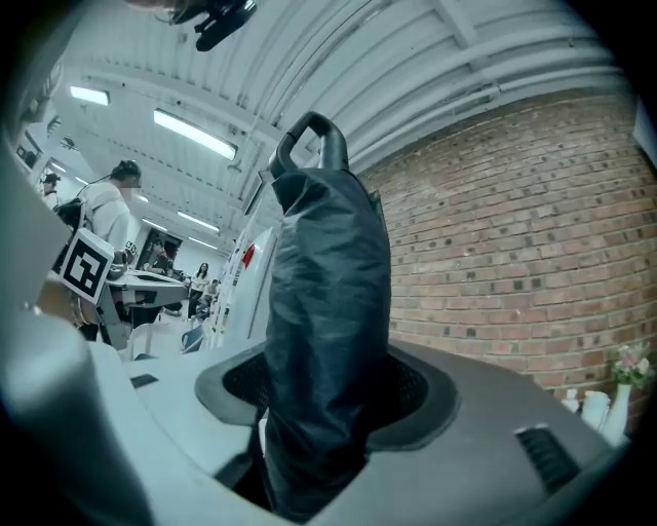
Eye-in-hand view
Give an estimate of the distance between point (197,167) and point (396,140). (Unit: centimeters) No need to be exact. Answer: Approximately 328 cm.
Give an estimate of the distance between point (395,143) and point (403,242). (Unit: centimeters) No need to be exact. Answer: Approximately 98 cm.
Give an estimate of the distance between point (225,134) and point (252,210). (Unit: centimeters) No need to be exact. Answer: Approximately 147 cm.
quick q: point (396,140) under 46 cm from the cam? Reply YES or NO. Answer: NO.
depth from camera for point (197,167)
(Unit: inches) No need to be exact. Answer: Approximately 83 in.
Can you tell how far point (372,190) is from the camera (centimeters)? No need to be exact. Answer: Approximately 124 cm.
